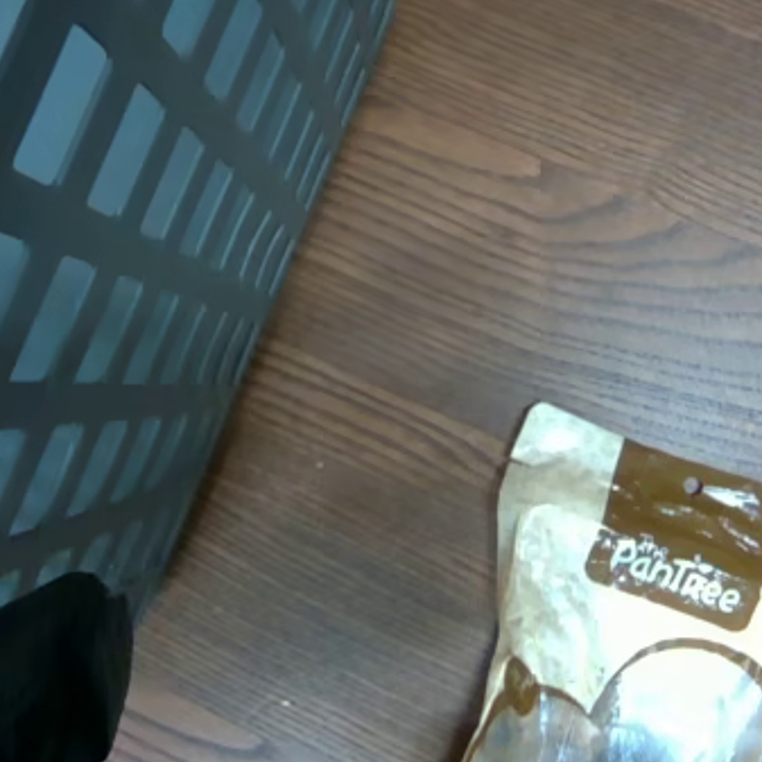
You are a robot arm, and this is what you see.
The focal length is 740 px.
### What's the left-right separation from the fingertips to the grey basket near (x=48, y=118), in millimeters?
71 millimeters left

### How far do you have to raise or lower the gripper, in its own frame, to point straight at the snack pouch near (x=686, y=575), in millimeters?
139 millimeters down

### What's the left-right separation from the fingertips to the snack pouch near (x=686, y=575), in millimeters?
88 millimeters right

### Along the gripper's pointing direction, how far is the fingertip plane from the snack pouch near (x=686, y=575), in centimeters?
~16.0 centimeters

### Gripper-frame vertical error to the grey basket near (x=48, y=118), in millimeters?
55 millimeters up

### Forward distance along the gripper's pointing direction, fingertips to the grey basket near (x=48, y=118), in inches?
~2.3 inches

